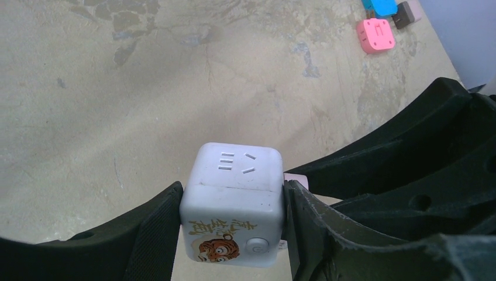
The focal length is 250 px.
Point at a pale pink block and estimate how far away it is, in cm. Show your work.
Position in the image: (376, 37)
Edges: (370, 19), (380, 51)
Size in pixels = √((380 - 370)² + (51 - 19)²) = 34 px
True size ≈ 5.7 cm
Distance = focal length × true size / size in pixels = 250 × 5.7 / 34 = 41.9 cm
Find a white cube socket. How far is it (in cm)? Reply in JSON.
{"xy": [231, 209], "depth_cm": 12.7}
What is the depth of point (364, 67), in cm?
41.4
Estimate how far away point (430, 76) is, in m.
0.49
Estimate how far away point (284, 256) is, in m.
0.30
